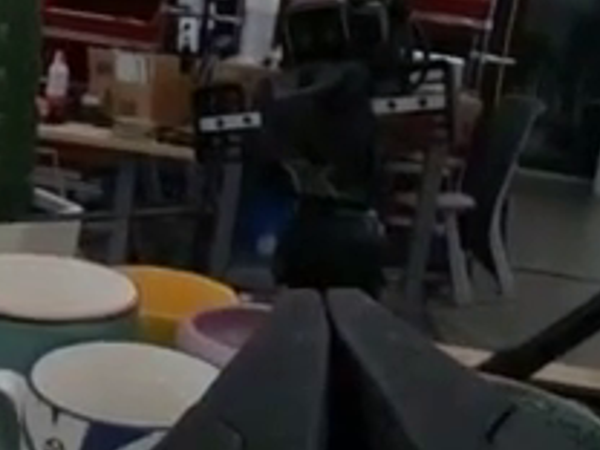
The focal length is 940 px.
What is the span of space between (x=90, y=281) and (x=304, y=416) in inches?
15.12

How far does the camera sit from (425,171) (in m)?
2.623

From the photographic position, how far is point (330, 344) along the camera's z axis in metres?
0.092

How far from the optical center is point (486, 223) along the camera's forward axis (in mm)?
2888

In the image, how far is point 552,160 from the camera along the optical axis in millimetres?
4760

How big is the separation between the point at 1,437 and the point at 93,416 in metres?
0.053

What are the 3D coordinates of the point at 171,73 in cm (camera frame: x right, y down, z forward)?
(-38.9, -45.9, 278.4)

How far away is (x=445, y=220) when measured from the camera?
9.280ft

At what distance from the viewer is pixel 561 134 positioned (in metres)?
4.735

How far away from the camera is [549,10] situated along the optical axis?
15.227 feet

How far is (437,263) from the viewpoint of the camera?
289.9cm

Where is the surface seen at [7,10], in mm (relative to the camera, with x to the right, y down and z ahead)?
(-207, -152, 642)

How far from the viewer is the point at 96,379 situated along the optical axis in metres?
0.368

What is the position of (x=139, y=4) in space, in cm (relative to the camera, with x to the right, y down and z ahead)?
(-64.4, -88.6, 367.3)
